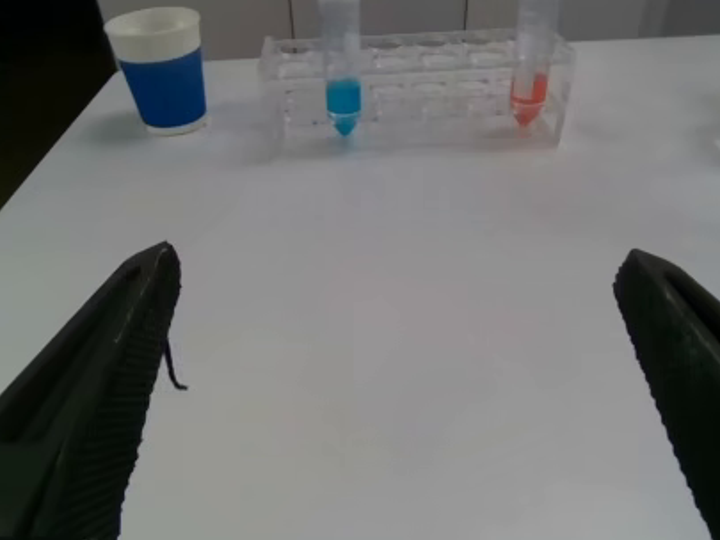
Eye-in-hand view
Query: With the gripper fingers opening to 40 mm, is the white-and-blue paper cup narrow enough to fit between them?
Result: No
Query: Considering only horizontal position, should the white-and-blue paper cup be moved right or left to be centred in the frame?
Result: Right
